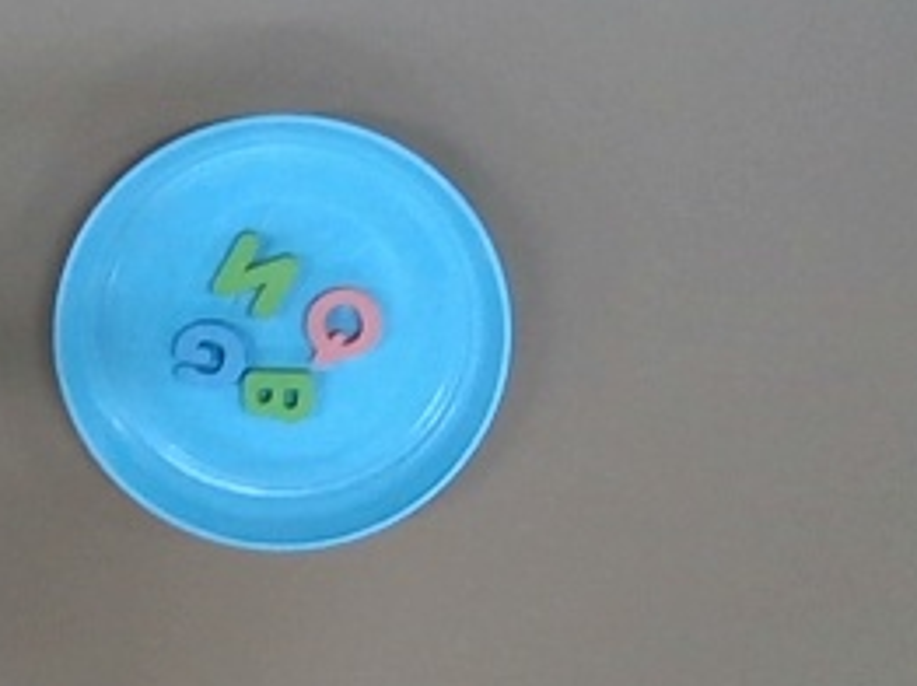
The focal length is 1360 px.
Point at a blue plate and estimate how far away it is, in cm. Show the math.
Pixel: (281, 320)
Edges: (54, 332), (509, 332)
Apparent size = 509 − 54 = 455 px
True size ≈ 19.8 cm
Depth = focal length × true size ÷ apparent size = 1360 × 19.8 ÷ 455 = 59.2 cm
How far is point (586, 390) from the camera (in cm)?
62.1
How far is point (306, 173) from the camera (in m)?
0.591
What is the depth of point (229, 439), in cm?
62.2
